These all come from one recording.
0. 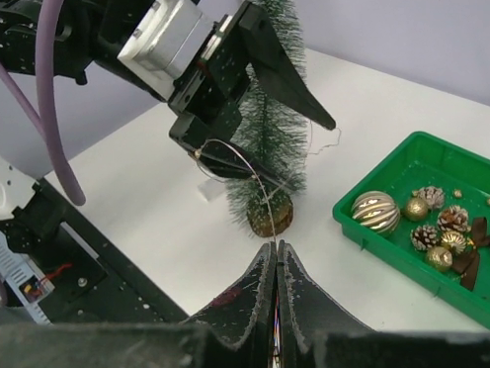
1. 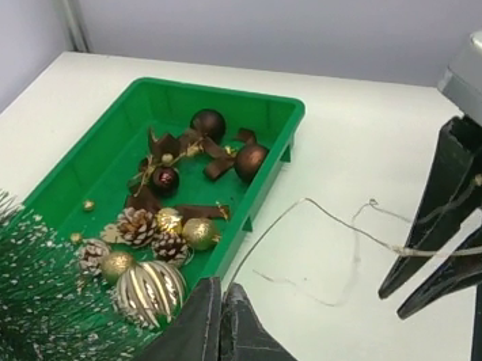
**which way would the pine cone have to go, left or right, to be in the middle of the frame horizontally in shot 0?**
Left

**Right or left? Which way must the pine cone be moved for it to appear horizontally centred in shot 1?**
Right

